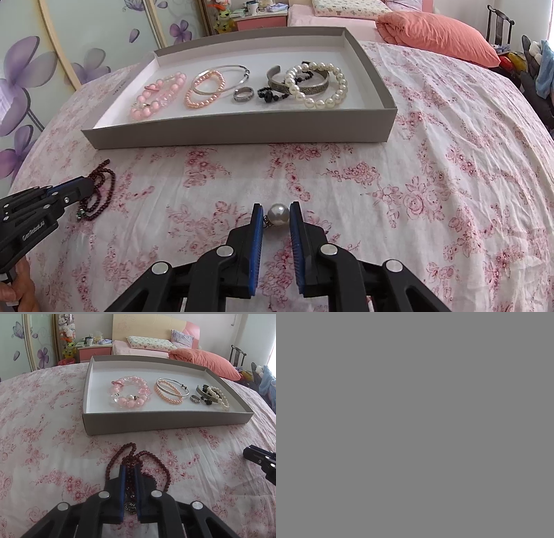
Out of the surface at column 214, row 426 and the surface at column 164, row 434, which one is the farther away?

The surface at column 214, row 426

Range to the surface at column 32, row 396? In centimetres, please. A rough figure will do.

About 19 centimetres

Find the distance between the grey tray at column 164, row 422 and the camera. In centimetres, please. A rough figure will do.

About 16 centimetres

